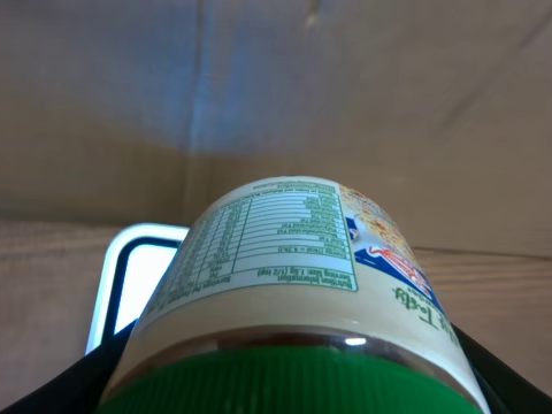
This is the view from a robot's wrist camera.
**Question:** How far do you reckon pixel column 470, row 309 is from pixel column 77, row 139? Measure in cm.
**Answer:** 36.9

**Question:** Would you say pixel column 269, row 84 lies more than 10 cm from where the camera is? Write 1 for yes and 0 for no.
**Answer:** 1

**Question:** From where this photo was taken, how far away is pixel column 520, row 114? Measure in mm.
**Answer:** 205

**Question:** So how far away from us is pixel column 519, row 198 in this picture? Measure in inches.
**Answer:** 11.3

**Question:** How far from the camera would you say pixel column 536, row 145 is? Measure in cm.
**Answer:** 23.0

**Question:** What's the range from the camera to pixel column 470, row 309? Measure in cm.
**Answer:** 36.3

